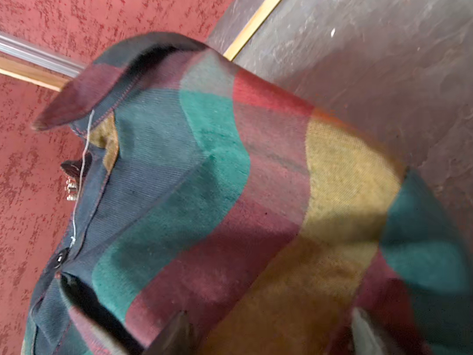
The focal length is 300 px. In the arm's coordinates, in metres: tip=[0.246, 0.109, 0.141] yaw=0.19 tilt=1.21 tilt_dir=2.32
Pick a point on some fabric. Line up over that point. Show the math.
Fabric: at (193, 191)
Where the gripper would land: (464, 324)
Error right in the image ≈ -0.048 m
Error up in the image ≈ 0.055 m
Image right, in the arm's axes = (cos(yaw), sin(yaw)) = (cos(0.19), sin(0.19)) = (0.982, 0.189)
Image up, in the arm's axes = (-sin(yaw), cos(yaw)) = (-0.189, 0.982)
Move = error right × image right + error up × image up = -0.048 × (0.982, 0.189) + 0.055 × (-0.189, 0.982) = (-0.058, 0.045) m
Target = tip + move = (0.246, 0.109) + (-0.058, 0.045) = (0.188, 0.154) m
Length of the move = √((-0.058)² + 0.045²) = 0.073 m
Already lined up (within 0.02 m)? 0.073 ≥ 0.02, so no
